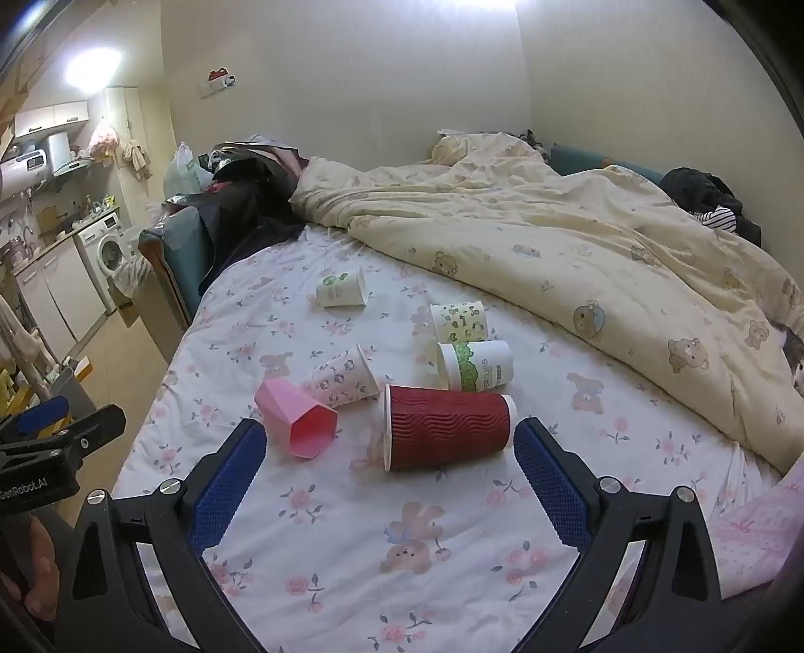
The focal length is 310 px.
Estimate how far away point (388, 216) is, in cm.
73.8
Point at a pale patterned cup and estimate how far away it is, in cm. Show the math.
Pixel: (459, 323)
Edge pixels: (434, 325), (486, 320)
Span in pixels = sqrt((486 - 434)**2 + (325 - 320)**2) = 52 px
Actual span ~ 7.0 cm
Depth = focal length * actual span / span in pixels = 310 * 7.0 / 52 = 41.7 cm
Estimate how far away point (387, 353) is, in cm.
44.8
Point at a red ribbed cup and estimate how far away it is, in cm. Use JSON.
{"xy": [431, 427], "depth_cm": 26.3}
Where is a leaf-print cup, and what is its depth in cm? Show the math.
Pixel: (341, 289)
Edge pixels: (316, 293), (365, 285)
Span in pixels = sqrt((365 - 316)**2 + (293 - 285)**2) = 50 px
Actual span ~ 8.8 cm
Depth = focal length * actual span / span in pixels = 310 * 8.8 / 50 = 54.6 cm
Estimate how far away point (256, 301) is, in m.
0.584
